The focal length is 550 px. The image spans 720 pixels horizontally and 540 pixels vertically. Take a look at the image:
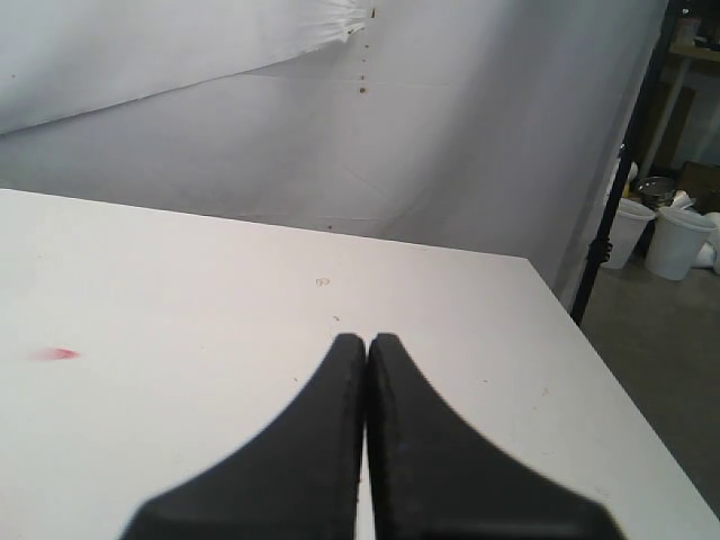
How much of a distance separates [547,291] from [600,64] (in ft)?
1.57

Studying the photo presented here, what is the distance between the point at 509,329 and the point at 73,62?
761 millimetres

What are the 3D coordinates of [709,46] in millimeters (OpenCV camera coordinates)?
(2124, -1221, 3391)

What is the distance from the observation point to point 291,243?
67.2cm

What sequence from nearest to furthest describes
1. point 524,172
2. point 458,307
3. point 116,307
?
point 116,307, point 458,307, point 524,172

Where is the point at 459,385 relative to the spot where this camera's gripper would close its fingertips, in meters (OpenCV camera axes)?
(0.084, 0.084, 0.356)

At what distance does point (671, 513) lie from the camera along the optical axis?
387mm

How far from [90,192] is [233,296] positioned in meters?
0.56

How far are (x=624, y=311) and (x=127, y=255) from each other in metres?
2.19

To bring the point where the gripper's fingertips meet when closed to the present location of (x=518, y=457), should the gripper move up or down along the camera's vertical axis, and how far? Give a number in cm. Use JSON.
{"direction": "down", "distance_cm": 12.1}

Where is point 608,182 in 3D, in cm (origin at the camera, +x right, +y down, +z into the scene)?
(45.9, -12.0, 102.9)

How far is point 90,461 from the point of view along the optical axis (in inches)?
13.40

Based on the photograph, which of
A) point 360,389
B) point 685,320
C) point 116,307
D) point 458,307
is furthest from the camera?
point 685,320

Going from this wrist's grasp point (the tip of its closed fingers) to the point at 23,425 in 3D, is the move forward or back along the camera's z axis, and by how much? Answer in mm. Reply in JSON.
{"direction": "forward", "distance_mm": 235}

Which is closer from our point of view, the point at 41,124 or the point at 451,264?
the point at 451,264

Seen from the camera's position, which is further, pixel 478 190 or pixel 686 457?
pixel 686 457

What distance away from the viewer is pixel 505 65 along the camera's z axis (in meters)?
0.93

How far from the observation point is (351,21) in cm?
86.1

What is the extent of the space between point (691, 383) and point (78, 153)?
1954mm

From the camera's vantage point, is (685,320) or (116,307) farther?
(685,320)

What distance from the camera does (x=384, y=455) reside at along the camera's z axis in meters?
0.08

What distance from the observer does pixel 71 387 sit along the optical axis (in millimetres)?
394

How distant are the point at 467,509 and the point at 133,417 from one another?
0.37m

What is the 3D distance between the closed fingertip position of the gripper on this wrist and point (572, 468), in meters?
0.35

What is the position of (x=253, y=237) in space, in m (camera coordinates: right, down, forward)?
(-0.127, -0.012, 0.665)

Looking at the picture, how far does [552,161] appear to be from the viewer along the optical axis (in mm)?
1004

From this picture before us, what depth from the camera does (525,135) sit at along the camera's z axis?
3.222 ft
